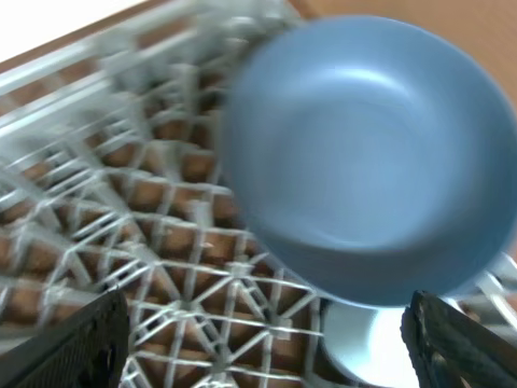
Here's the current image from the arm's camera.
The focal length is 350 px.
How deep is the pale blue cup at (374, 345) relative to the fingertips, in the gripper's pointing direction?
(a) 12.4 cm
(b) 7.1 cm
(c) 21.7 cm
a
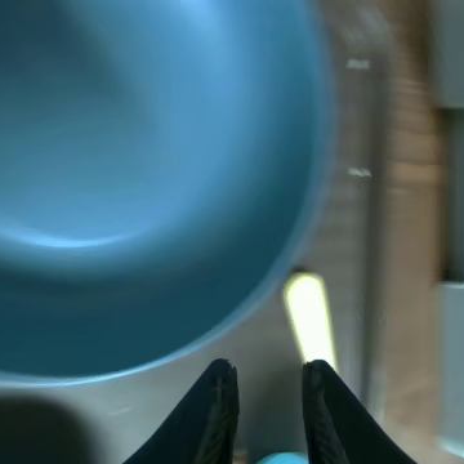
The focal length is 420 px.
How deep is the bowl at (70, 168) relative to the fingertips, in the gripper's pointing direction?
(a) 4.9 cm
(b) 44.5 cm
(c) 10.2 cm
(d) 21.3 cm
c
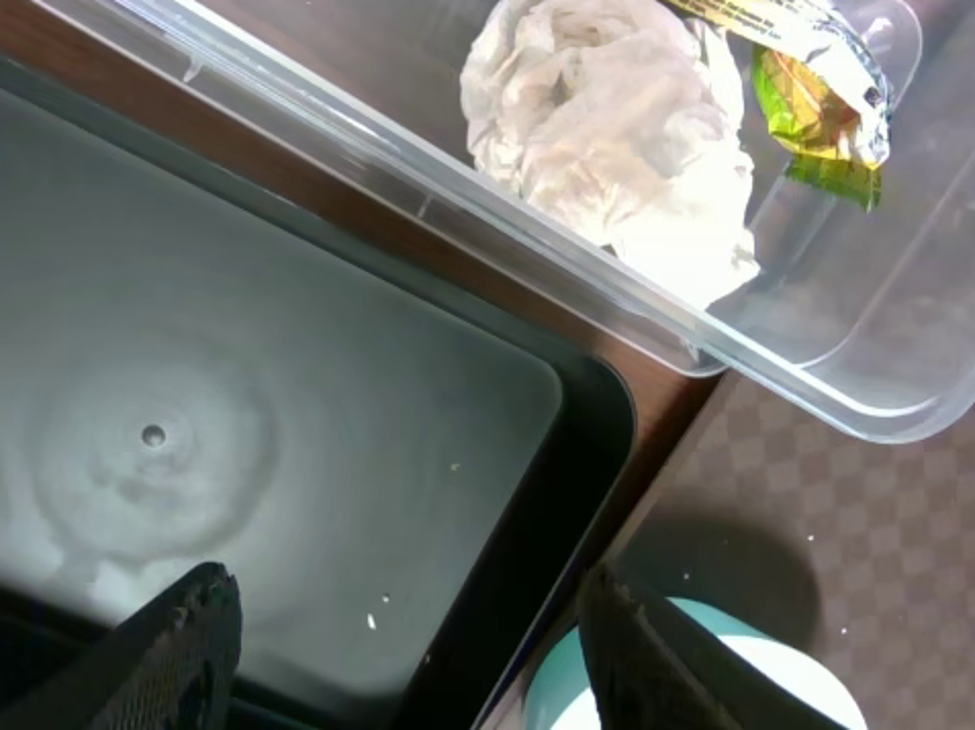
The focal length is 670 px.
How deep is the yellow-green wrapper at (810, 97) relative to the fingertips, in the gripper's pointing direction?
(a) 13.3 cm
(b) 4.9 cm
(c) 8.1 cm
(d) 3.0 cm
a
